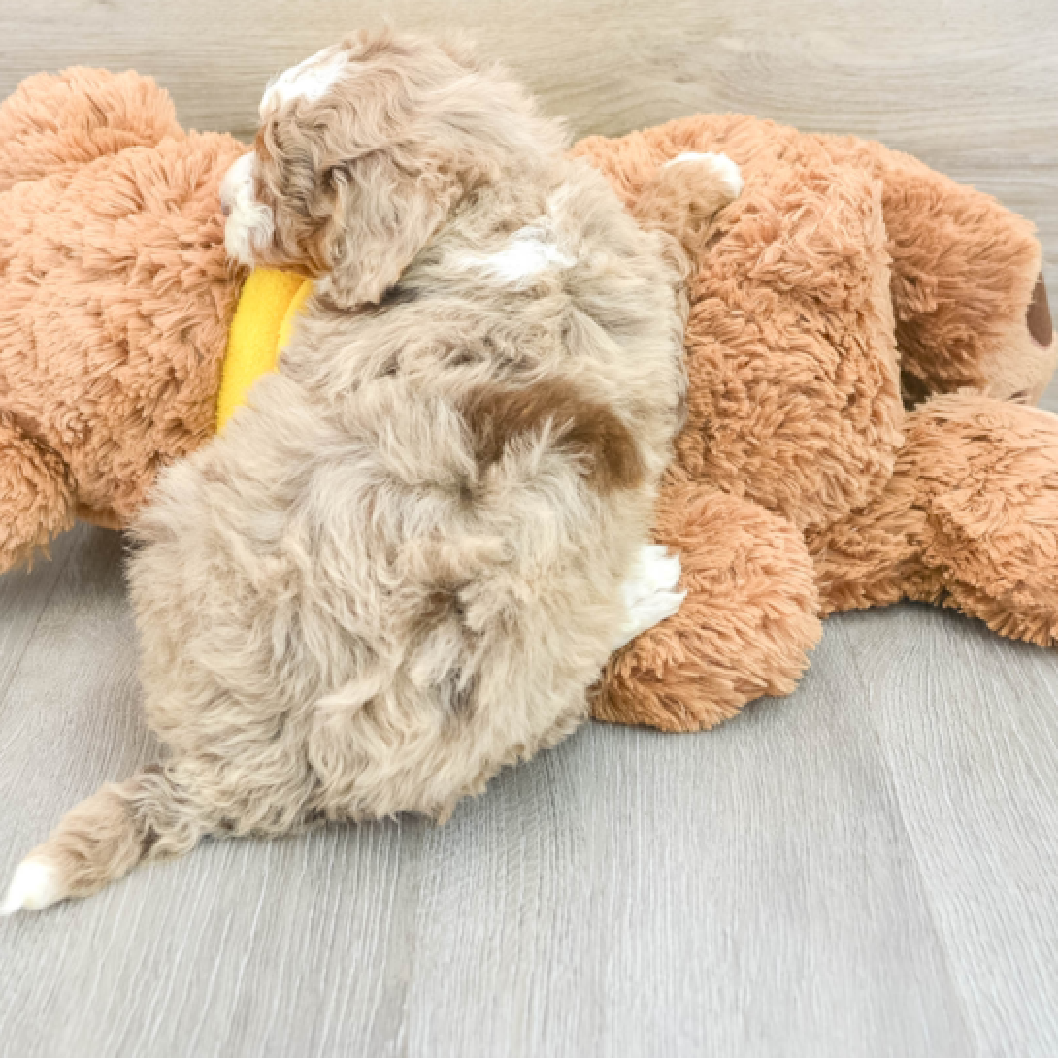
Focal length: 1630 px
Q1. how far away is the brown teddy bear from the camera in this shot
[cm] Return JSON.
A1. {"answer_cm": 63.4}

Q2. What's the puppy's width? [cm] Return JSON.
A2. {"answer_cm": 15.6}

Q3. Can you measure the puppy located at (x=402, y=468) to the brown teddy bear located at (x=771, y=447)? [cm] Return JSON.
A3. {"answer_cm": 16.8}

